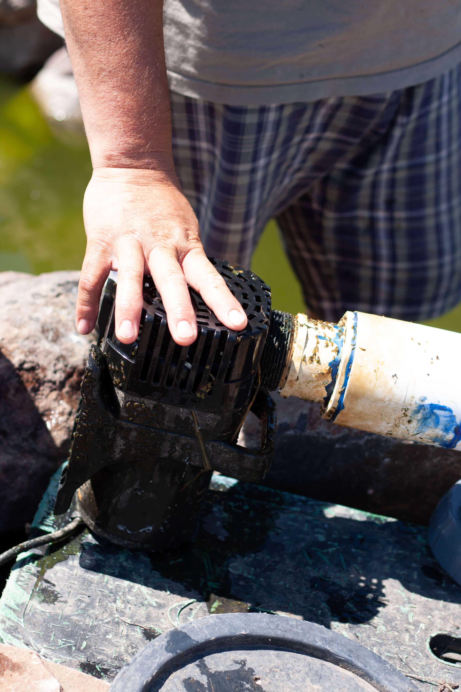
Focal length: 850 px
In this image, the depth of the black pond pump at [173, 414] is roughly 80.1 cm.
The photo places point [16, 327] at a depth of 108.5 cm.
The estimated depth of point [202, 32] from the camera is 98.4 cm.
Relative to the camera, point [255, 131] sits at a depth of 104.8 cm.
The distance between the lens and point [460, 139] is 116.9 cm.
